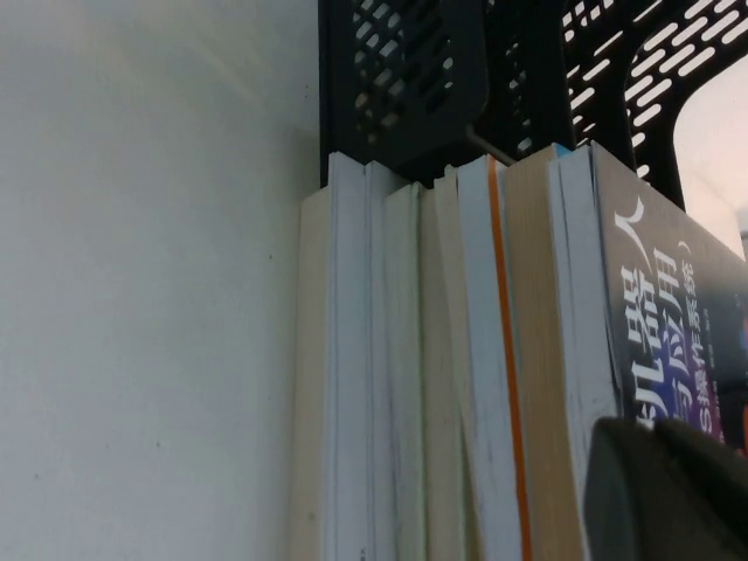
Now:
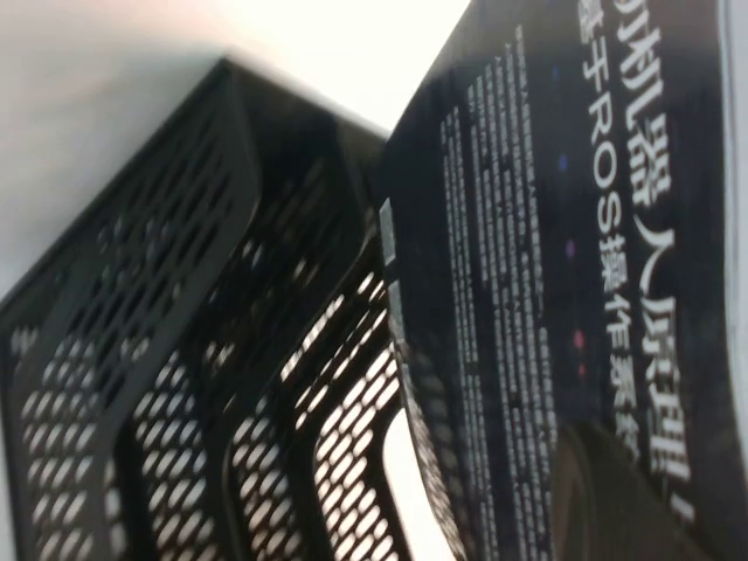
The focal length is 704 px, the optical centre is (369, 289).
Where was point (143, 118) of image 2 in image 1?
out of view
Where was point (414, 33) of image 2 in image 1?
out of view
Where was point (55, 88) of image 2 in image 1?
out of view
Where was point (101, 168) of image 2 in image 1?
out of view
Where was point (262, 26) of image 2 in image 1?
out of view
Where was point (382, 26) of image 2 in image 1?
out of view
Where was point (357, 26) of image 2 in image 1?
out of view
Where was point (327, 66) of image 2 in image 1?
out of view
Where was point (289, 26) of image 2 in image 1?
out of view
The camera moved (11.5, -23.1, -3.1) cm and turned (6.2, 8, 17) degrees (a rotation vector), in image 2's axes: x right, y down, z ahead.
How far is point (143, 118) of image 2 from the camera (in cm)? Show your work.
In image 1: out of view, so can't triangulate
Depth: about 41.3 cm
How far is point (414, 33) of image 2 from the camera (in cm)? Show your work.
In image 1: out of view, so can't triangulate
Depth: about 44.3 cm
